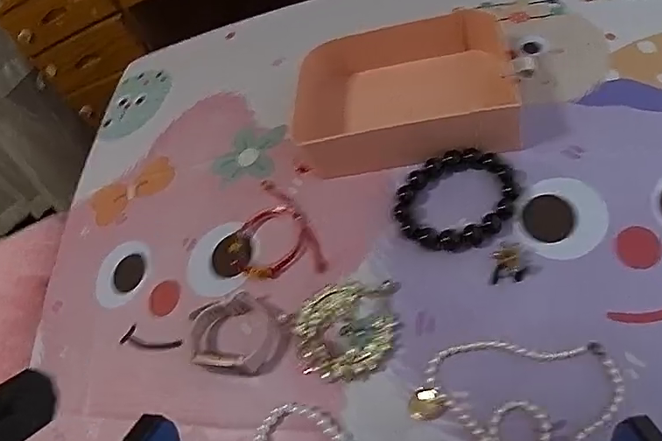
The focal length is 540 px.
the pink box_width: 18.4 centimetres
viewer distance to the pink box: 45.1 centimetres
